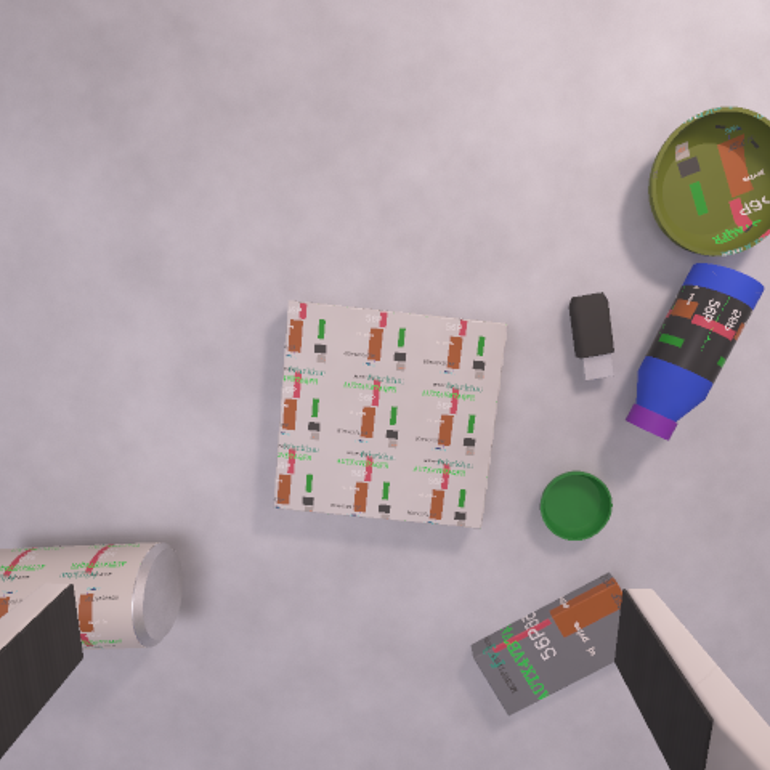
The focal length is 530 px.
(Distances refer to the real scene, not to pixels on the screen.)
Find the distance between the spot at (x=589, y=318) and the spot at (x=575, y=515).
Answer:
143 mm
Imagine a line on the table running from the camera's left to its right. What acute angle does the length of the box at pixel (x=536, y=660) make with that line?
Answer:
30°
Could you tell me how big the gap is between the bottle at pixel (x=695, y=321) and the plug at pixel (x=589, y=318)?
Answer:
14 mm
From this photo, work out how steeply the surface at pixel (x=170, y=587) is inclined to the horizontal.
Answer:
90°
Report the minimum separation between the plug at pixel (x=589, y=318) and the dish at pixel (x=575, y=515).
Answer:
64 mm
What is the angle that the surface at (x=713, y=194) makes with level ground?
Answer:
0°
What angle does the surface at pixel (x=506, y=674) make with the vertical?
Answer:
90°
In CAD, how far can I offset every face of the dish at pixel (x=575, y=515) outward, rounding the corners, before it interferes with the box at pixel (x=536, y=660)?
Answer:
38 mm
